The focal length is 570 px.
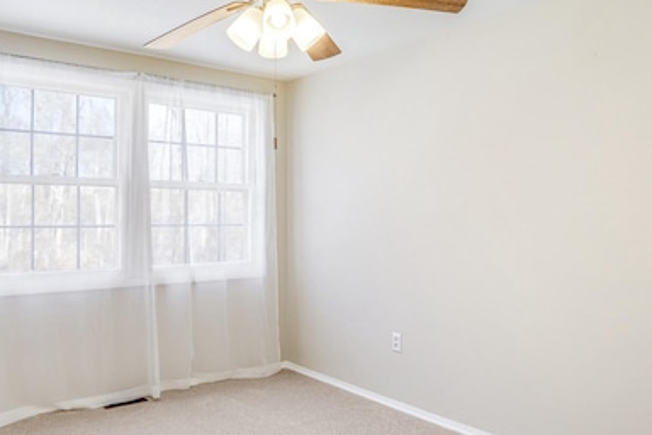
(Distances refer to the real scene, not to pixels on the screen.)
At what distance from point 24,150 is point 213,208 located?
134cm

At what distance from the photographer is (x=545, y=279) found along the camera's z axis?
9.80 feet

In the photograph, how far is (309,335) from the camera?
174 inches

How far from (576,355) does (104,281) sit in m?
2.79

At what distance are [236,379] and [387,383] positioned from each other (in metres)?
1.16

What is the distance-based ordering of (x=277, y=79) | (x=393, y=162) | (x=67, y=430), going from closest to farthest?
(x=67, y=430) < (x=393, y=162) < (x=277, y=79)

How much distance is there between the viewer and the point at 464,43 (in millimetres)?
3347

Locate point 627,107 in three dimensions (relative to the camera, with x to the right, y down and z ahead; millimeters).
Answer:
(1349, -491, 2684)

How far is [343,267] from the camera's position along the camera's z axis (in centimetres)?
413

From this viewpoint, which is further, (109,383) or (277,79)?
(277,79)

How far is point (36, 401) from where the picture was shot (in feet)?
10.9

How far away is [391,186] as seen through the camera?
3781 millimetres

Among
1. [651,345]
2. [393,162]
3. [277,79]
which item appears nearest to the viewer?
[651,345]

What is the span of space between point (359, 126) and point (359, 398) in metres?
1.88

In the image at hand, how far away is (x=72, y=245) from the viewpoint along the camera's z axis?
3.50 meters

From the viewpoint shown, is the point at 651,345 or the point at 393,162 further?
the point at 393,162

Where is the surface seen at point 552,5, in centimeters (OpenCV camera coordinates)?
(112, -105, 296)

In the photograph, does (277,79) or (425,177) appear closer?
(425,177)

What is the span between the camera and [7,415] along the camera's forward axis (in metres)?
3.17

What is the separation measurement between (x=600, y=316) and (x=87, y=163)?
120 inches

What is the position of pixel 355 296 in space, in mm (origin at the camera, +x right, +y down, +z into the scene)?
(203, 562, 4036)

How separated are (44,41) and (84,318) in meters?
1.77

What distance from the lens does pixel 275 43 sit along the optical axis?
2.08 meters
